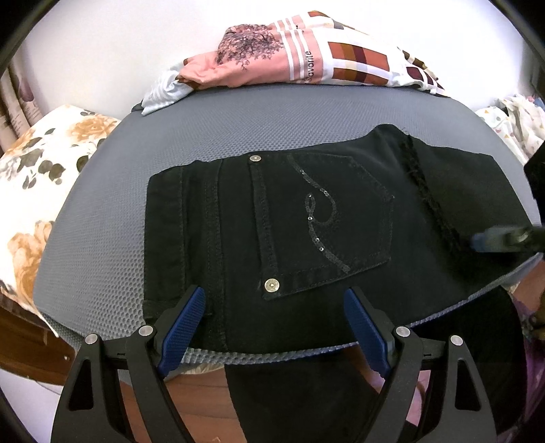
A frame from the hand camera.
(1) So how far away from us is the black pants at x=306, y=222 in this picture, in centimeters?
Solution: I'd say 16.0 cm.
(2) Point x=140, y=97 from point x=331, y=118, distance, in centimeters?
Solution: It comes to 62.7 cm.
